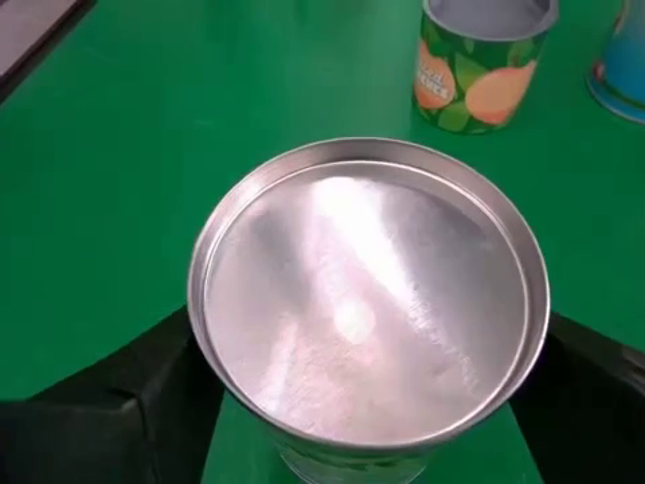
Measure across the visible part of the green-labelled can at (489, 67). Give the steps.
Real size: about 5.8 cm
Edges: (417, 67), (535, 67)
Size in the image = 535 - 417 = 118 px
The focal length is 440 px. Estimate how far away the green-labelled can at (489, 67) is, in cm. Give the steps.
Distance = focal length * real size / size in the image = 440 * 5.8 / 118 = 21.6 cm
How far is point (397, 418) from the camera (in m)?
0.075
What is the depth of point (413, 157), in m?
0.098
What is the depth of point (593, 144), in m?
0.236
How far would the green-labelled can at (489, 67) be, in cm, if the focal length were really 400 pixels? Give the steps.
Distance = focal length * real size / size in the image = 400 * 5.8 / 118 = 19.7 cm
